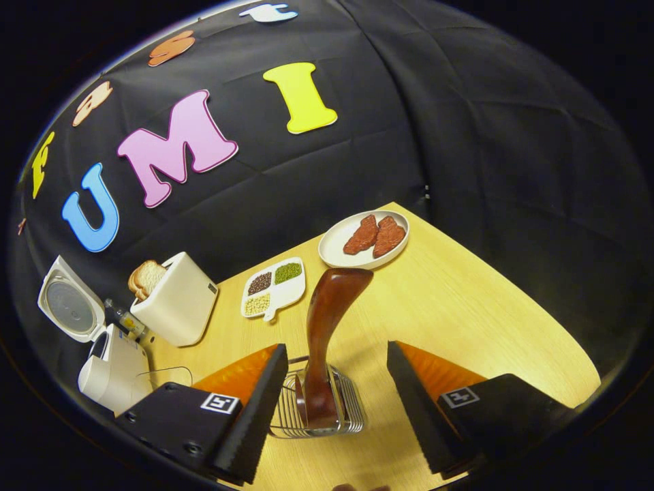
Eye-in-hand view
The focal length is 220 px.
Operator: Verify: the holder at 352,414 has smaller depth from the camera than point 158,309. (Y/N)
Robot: Y
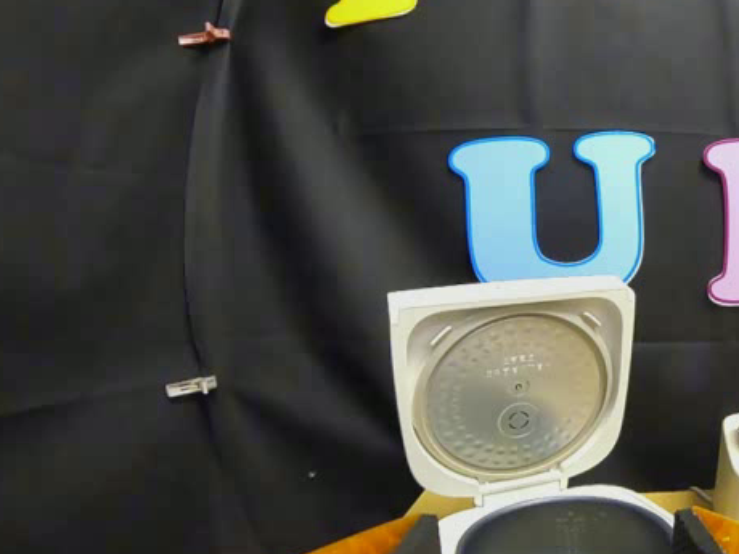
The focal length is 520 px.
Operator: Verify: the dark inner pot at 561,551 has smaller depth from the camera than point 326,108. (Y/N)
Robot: Y
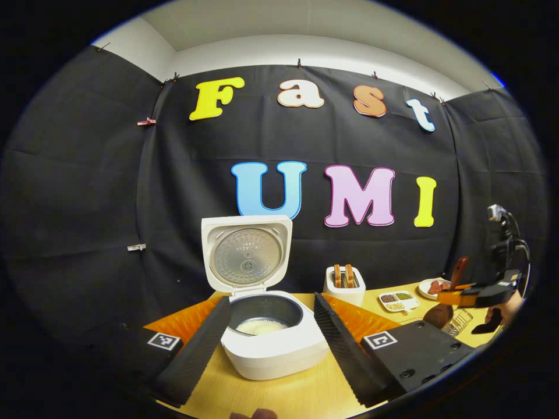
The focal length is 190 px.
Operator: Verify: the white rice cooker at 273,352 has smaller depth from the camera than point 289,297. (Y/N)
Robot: Y
